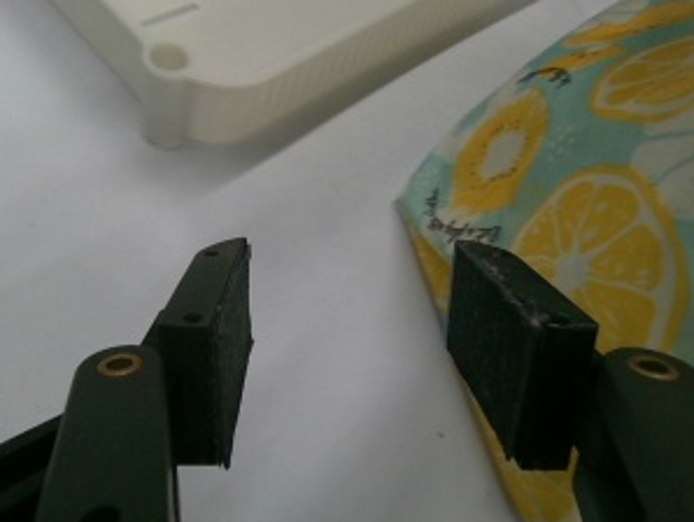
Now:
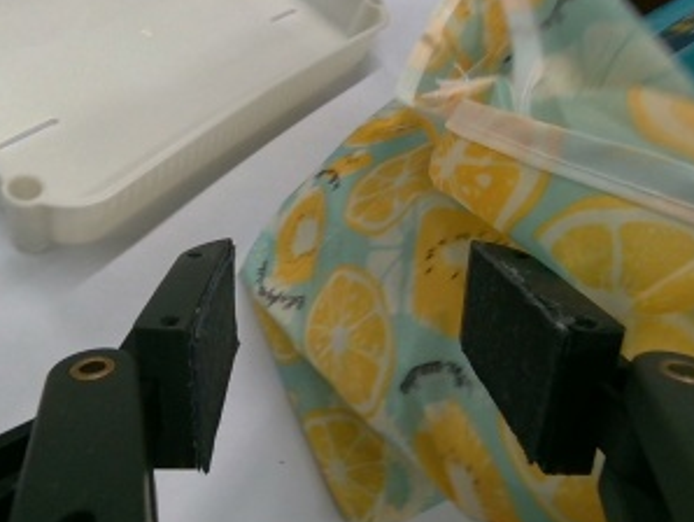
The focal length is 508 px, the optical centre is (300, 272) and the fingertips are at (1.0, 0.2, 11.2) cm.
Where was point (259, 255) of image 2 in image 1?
[427, 182]
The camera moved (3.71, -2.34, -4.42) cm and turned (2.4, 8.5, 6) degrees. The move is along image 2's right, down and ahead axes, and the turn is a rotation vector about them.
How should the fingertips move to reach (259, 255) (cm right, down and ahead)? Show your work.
Same point in image 1: (427, 182)
Lens distortion: small
Corrected for the turn = (427, 182) rotated by (-2.4, -8.5, -6) degrees = (340, 197)
Disparity in x = 340 - 259 = 81 px
Pixels from centre = 340 - 300 = 40 px
Depth = (focal length * move right - pixels from centre * move ahead) / disparity = (508 * 3.71 - 40 * (-4.42)) / 81 = (1884.68 - (-176.8)) / 81 = 2061.48 / 81 = 25.5 cm
Right of the camera = (x - centre x) * depth / focal length = (259 - 300) * 25.5 / 508 = -2.1 cm
Down from the camera = (y - centre y) * depth / focal length = (255 - 272) * 25.5 / 508 = -0.9 cm
Offset = (right, down, depth) - fingertips = (-2.1, -0.9, 25.5) - (1.0, 0.2, 11.2) = (-3.1, -1.1, 14.3) cm
Would closing now pinch that exact spot? no
